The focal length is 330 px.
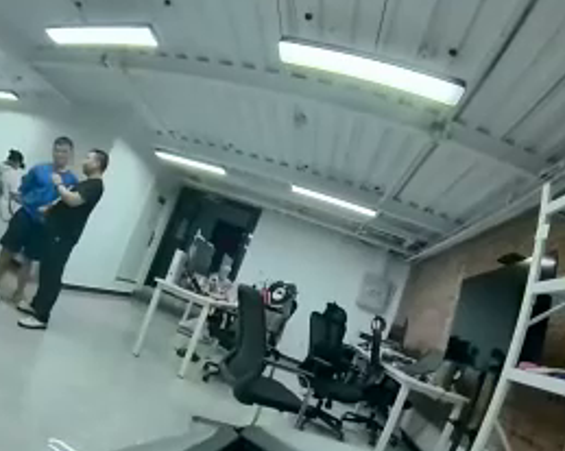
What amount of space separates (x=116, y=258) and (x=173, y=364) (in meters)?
2.054

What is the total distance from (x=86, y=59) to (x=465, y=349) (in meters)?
4.420

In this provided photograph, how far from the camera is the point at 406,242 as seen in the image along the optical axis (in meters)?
4.336

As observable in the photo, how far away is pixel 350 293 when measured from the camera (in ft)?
13.737

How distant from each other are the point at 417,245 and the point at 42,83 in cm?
556.2

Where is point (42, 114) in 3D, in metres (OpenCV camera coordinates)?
(-3.326, -1.690, 3.826)

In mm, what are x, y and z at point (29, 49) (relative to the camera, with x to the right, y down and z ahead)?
(-2865, -2205, 2968)

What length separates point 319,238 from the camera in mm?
4314

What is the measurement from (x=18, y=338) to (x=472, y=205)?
454.1 cm

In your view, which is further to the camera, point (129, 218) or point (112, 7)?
point (129, 218)

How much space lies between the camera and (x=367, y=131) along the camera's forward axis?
3171mm

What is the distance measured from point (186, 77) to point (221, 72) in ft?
1.184

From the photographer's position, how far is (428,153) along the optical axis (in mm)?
3096

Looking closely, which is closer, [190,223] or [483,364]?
[483,364]

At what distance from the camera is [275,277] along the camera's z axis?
13.565 ft

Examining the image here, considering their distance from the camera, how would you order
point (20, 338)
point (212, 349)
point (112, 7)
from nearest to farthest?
point (20, 338) < point (112, 7) < point (212, 349)

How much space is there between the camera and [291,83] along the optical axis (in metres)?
2.765

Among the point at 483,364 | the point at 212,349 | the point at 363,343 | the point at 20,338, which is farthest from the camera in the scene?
the point at 363,343

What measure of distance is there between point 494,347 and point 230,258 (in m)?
2.995

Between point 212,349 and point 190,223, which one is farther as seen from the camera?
point 190,223

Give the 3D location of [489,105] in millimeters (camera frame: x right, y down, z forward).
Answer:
(1561, -908, 2290)

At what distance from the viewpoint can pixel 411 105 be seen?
2.644 m

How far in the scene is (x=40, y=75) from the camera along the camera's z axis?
3434mm
